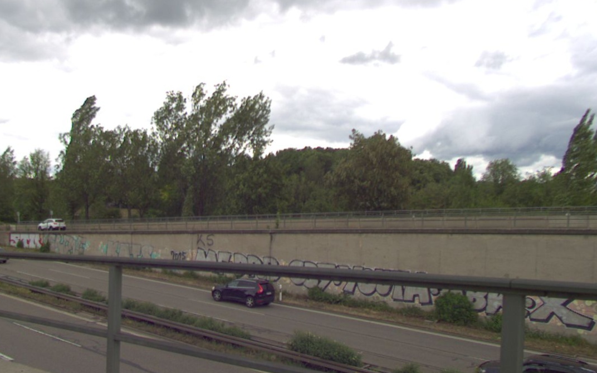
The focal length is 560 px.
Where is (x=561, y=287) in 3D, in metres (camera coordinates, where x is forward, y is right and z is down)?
(31.15, 13.35, 5.11)

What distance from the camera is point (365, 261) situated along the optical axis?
37006mm

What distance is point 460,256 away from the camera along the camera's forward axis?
3390 centimetres

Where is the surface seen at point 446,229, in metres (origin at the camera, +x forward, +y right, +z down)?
(41.16, 10.12, 2.93)

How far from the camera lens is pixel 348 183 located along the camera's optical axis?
46.7m

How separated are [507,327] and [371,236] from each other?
9203 mm

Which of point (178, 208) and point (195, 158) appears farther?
point (178, 208)

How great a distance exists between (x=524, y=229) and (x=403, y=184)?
14.5 meters

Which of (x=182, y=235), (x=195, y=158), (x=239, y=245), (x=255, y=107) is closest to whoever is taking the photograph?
(x=239, y=245)

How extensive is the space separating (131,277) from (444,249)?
1014 inches

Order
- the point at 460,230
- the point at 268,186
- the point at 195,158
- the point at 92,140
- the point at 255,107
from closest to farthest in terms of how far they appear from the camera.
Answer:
the point at 460,230
the point at 268,186
the point at 195,158
the point at 255,107
the point at 92,140

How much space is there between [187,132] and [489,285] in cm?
3940

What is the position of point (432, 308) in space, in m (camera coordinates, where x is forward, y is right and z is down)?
(34.58, 7.83, 7.10)

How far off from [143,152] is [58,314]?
120 ft

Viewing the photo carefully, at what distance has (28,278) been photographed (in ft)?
138

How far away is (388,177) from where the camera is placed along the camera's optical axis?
159 feet

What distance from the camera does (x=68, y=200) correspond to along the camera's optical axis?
7223 cm

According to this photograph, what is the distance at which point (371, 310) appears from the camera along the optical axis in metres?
36.1

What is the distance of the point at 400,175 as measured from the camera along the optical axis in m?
46.6

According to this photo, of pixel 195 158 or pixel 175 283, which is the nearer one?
pixel 175 283

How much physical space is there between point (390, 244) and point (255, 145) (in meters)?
34.0

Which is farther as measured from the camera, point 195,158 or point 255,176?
point 195,158

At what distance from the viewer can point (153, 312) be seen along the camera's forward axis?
88.9 ft
